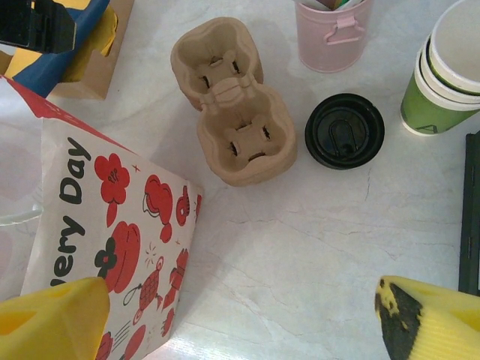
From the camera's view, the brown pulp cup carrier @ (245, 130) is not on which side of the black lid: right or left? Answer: right
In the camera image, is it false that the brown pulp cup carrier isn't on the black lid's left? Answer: yes
